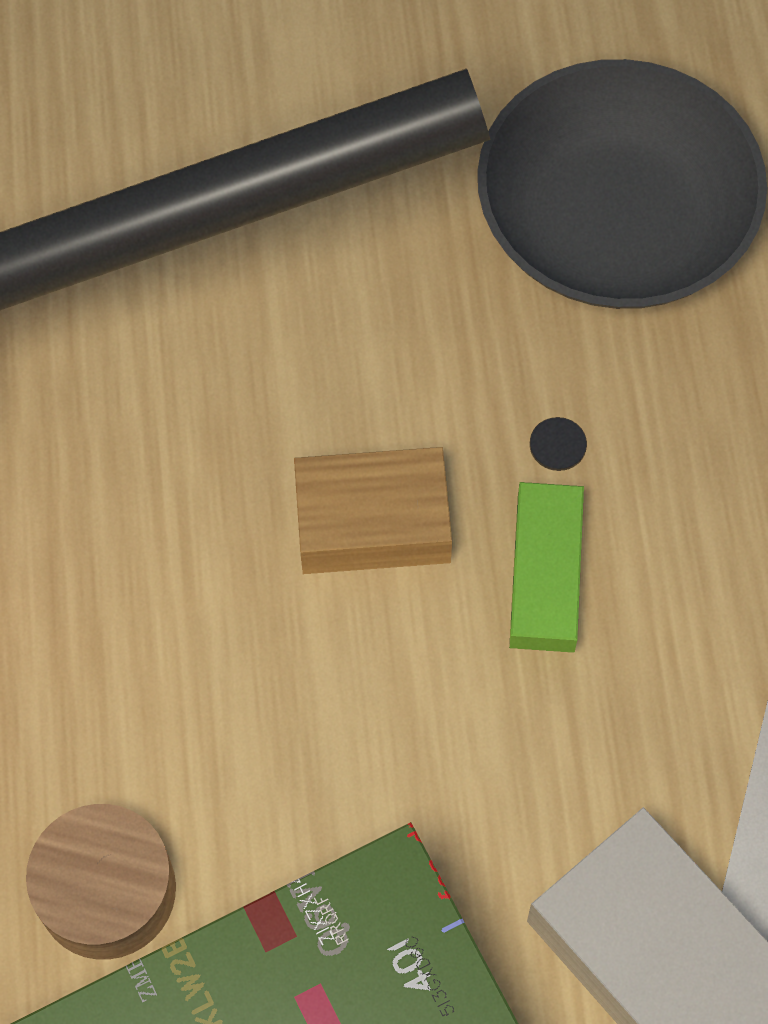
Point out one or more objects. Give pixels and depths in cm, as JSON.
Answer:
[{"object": "coin", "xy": [558, 443], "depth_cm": 71.0}, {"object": "bowl", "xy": [622, 183], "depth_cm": 74.7}]

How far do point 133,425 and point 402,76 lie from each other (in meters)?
0.165

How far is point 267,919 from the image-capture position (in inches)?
23.17

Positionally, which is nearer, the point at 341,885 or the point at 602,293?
the point at 341,885

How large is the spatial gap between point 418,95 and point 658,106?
15.5 centimetres

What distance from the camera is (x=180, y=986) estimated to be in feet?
1.908

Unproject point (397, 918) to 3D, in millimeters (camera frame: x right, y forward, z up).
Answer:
(4, 588, -111)

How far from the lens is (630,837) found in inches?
24.92

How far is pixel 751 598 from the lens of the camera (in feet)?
2.262

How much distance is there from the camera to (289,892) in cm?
59.1

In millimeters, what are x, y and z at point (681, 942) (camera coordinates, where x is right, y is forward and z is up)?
(86, 620, -124)

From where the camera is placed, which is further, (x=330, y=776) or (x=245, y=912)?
(x=330, y=776)

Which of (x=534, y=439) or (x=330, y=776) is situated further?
(x=534, y=439)

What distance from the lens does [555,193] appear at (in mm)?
745

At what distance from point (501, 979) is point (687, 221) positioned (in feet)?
0.882

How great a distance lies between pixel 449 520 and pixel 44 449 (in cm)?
13.9

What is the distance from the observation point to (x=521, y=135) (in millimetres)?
743

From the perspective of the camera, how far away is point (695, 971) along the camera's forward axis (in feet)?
2.025
